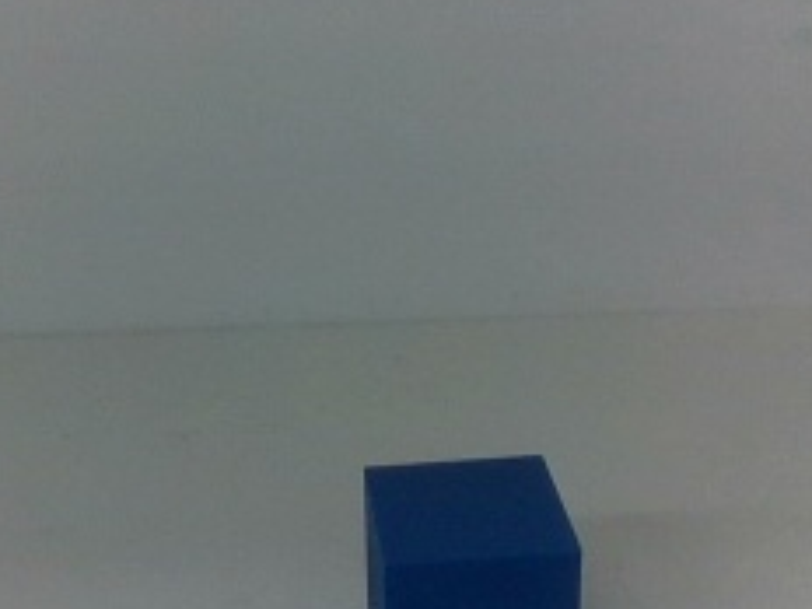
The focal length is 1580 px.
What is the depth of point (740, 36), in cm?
61.8
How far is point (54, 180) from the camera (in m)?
0.642
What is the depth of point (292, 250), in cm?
65.7
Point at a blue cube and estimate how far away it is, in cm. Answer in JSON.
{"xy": [470, 586], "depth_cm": 39.4}
